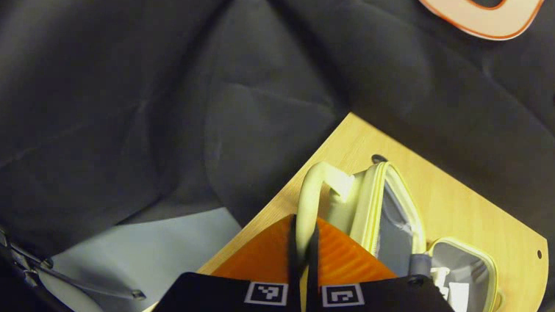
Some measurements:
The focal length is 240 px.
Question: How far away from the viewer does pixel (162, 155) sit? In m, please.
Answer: Roughly 0.725 m from the viewpoint.

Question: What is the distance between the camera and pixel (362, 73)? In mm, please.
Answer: That's 557 mm.

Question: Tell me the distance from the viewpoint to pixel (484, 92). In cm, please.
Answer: Maybe 38.5 cm.

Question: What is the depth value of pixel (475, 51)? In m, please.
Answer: It's roughly 0.331 m from the lens.

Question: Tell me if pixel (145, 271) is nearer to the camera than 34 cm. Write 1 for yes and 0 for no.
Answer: 0

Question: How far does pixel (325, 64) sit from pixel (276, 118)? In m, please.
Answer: 0.253 m or so.

